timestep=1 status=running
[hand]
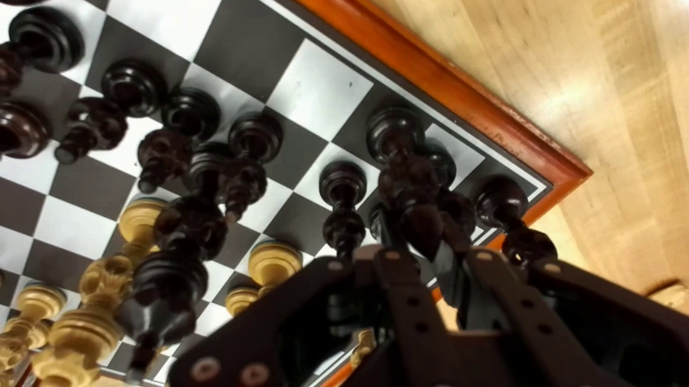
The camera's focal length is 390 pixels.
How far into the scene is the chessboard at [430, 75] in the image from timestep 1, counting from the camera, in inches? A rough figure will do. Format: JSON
{"answer_in": 8}
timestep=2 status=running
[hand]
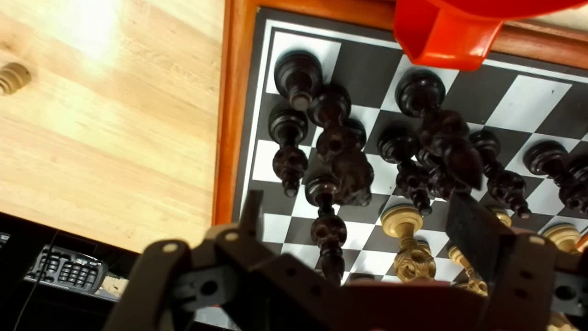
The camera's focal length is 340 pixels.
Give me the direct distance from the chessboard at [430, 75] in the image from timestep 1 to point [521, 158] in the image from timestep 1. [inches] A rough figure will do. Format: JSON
{"answer_in": 3}
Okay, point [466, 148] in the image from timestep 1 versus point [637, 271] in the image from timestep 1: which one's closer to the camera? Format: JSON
{"answer": "point [466, 148] in the image from timestep 1"}
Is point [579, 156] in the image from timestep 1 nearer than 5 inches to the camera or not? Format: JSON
{"answer": false}
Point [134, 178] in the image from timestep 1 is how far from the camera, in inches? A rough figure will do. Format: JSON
{"answer_in": 9}
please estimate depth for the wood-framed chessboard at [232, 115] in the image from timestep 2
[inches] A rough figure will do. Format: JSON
{"answer_in": 9}
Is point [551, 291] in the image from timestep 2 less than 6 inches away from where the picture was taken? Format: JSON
{"answer": true}
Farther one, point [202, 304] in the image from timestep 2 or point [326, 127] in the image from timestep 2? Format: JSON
{"answer": "point [326, 127] in the image from timestep 2"}
